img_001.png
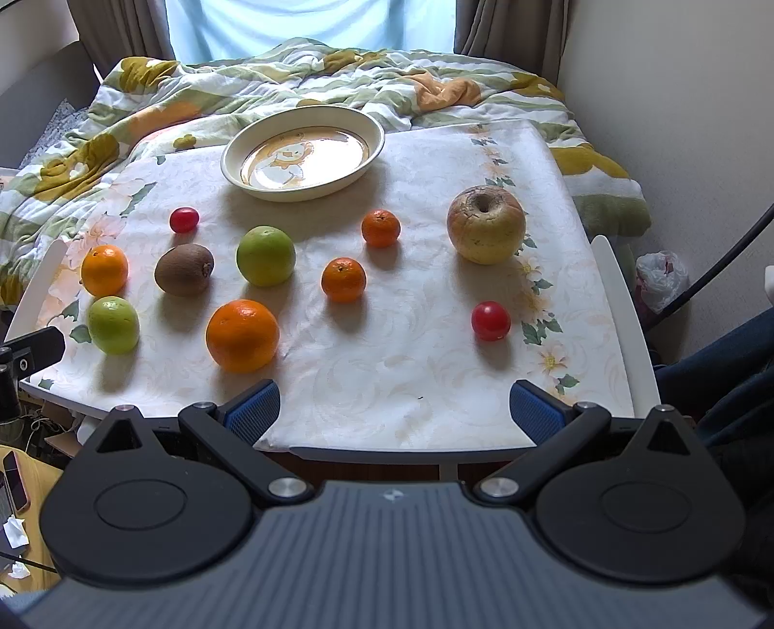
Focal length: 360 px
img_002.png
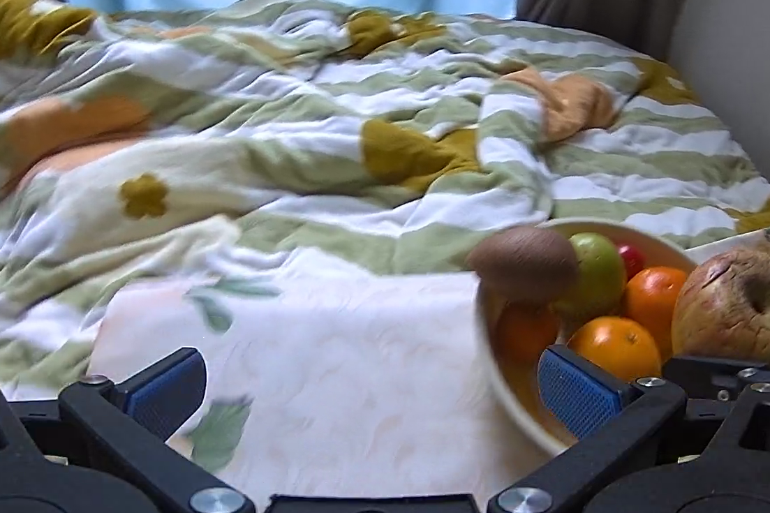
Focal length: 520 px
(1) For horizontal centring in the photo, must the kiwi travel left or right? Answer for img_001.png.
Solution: right
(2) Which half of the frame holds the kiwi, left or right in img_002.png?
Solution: right
